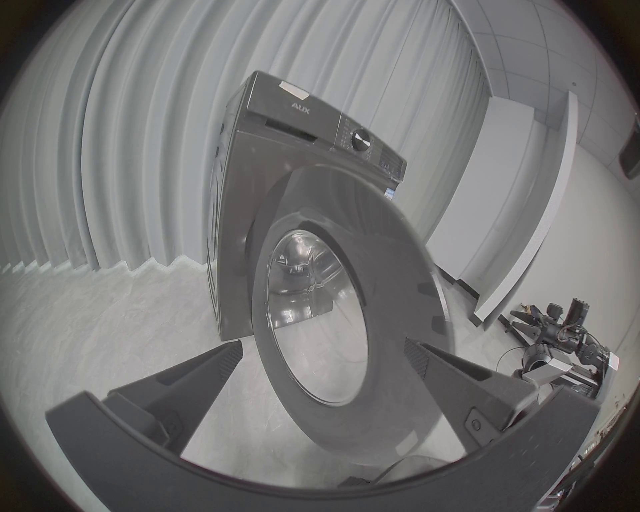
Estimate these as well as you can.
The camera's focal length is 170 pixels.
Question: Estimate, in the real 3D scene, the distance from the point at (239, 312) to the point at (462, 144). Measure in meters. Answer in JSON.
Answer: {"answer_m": 2.700}

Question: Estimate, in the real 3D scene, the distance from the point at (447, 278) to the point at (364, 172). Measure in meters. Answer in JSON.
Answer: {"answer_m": 2.622}

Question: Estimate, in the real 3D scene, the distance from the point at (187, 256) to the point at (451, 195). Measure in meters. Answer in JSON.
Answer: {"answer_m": 3.014}

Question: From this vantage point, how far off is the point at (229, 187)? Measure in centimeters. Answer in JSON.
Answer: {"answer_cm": 31.8}

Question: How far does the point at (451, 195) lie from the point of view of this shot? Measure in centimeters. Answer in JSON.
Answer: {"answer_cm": 200.9}

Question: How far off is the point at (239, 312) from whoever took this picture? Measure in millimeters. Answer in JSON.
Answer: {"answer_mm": 547}

